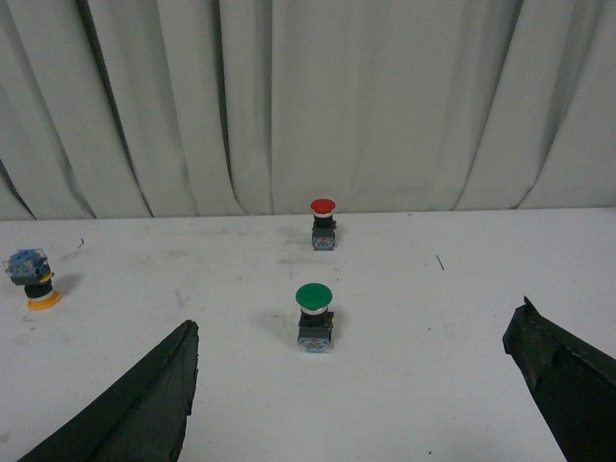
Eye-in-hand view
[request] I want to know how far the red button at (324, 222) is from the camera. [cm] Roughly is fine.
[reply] 58 cm
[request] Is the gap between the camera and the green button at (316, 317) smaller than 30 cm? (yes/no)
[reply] no
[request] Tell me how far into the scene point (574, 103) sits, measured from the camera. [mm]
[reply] 572 mm
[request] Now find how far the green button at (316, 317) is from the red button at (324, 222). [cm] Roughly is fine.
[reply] 21 cm
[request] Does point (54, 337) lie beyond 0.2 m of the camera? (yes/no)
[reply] yes
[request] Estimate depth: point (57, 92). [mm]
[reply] 565 mm
